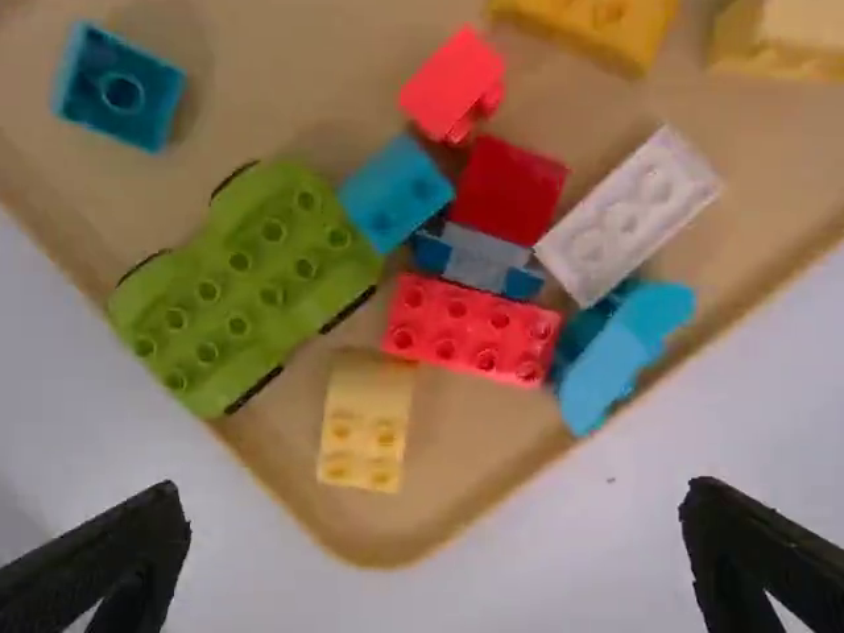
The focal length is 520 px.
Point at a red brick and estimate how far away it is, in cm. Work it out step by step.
Location: (471, 332)
Opposite edges: (388, 311), (550, 349)
Size in the image = √((550 - 388)² + (349 - 311)²) = 166 px
Physical size ≈ 6.3 cm
Depth = focal length · physical size / size in the image = 520 · 6.3 / 166 = 19.7 cm
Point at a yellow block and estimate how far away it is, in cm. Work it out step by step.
Location: (365, 429)
Opposite edges: (356, 488), (375, 352)
Size in the image = √((375 - 356)² + (488 - 352)²) = 137 px
Physical size ≈ 5.3 cm
Depth = focal length · physical size / size in the image = 520 · 5.3 / 137 = 20.1 cm
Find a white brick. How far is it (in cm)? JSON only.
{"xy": [629, 218], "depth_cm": 18.5}
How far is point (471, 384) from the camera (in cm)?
20.9
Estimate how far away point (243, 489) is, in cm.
22.2
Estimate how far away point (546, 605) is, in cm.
23.0
